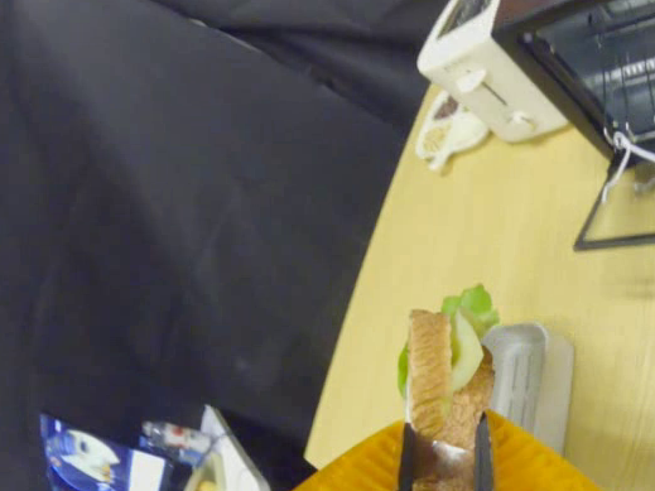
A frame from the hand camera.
straight-line distance pixel <225, 248> to the white toaster at <483, 59> - 73.4 cm
the orange plate at <552, 489> depth estimate - 7.3 cm
farther target (the white toaster at <483, 59>, pixel <241, 490>) - Pixel <241, 490>
pixel <521, 211> or pixel <229, 294> in front - Pixel <521, 211>
d(the orange plate at <552, 489>, pixel <229, 294>) - 92.0 cm
3D distance between pixel <514, 1> and pixel <241, 490> - 85.6 cm
